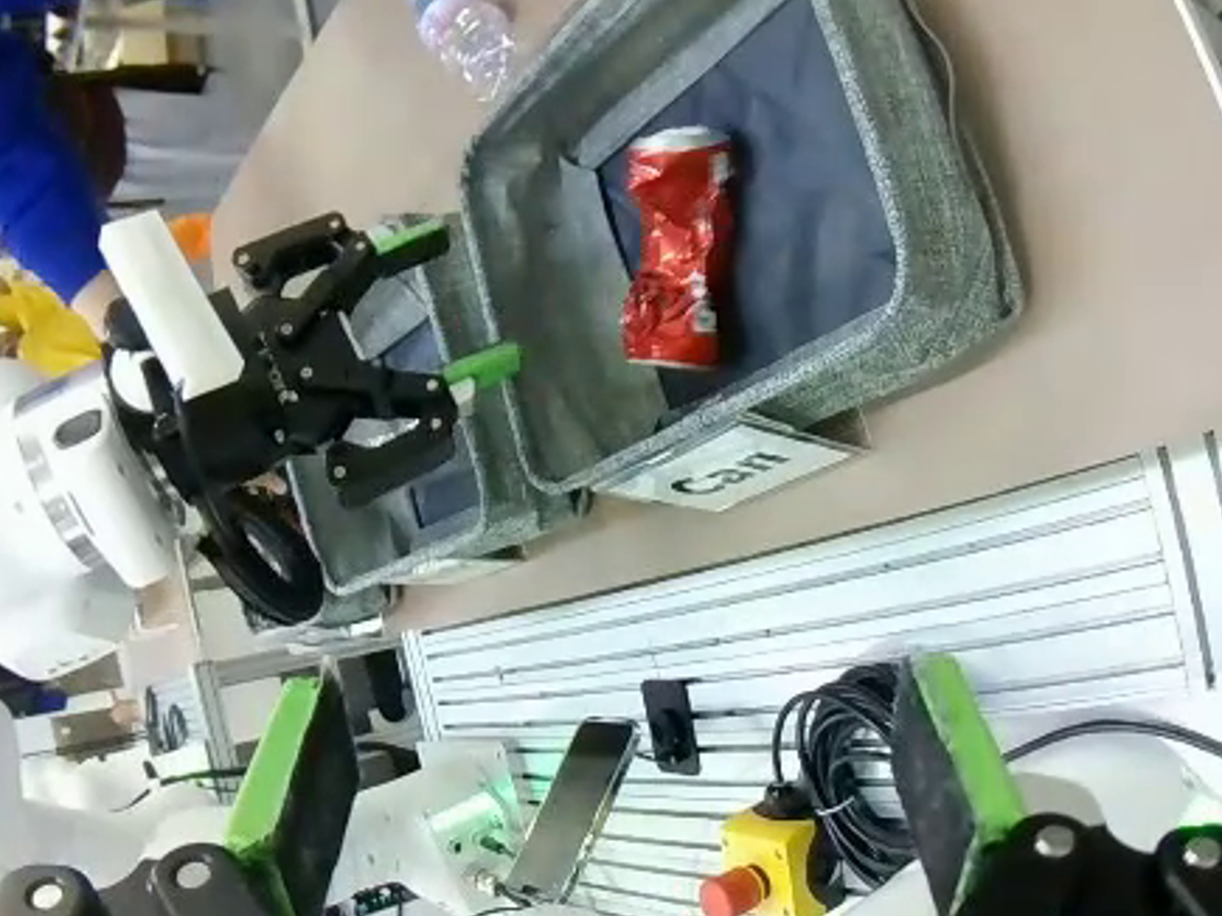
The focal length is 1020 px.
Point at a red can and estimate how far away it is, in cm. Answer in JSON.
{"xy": [681, 167], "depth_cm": 49.9}
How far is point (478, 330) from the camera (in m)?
0.634
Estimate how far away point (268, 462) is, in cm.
42.7
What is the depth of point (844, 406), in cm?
45.2
